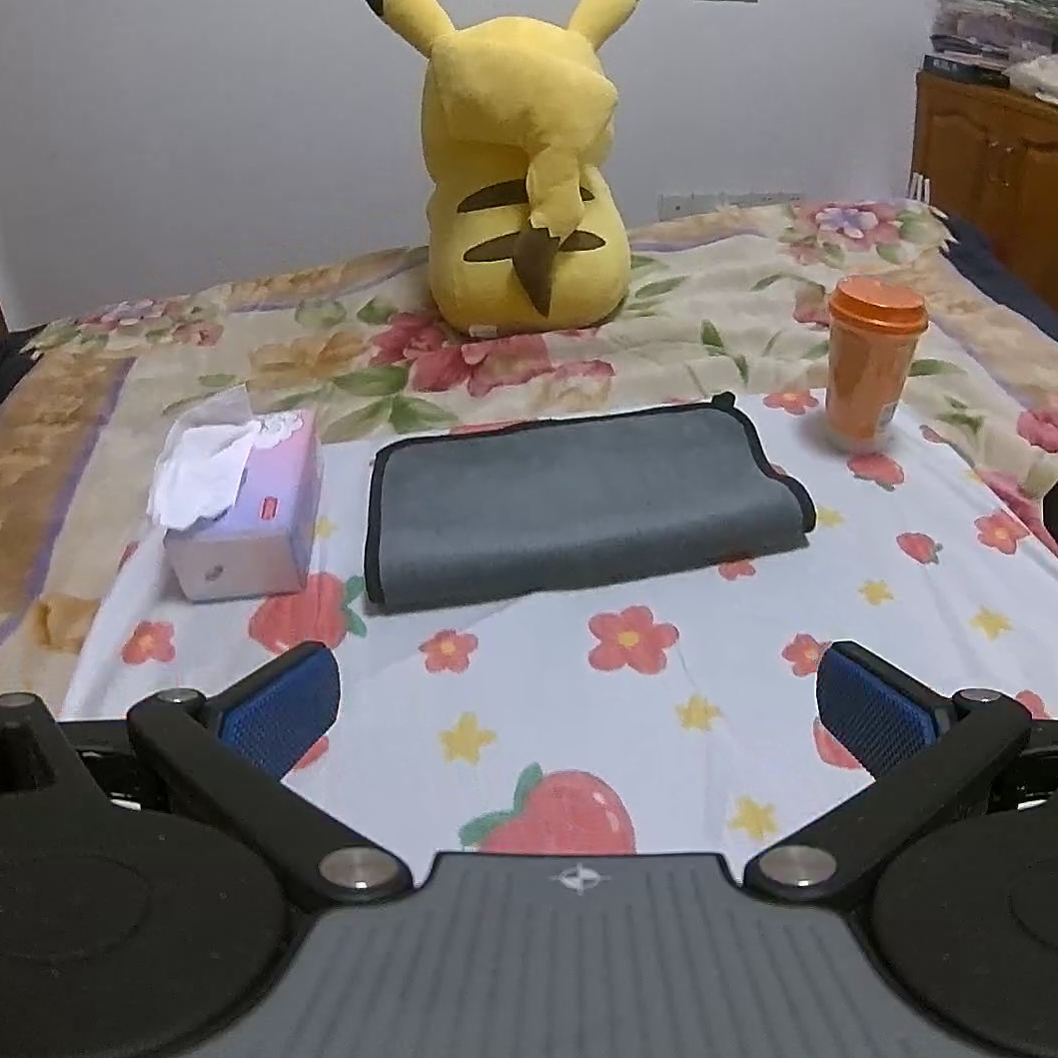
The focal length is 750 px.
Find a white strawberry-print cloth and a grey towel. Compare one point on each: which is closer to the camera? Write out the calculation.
White strawberry-print cloth: pixel (645, 716), depth ~ 38.6 cm
Grey towel: pixel (628, 495), depth ~ 52.7 cm
Depths: 38.6 < 52.7
Closer: white strawberry-print cloth
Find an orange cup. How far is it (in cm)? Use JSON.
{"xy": [878, 324], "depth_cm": 51.8}
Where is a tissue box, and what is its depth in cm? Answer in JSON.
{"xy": [252, 549], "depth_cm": 44.0}
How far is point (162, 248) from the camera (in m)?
1.56
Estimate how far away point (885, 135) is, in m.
1.81
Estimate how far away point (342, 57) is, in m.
1.43
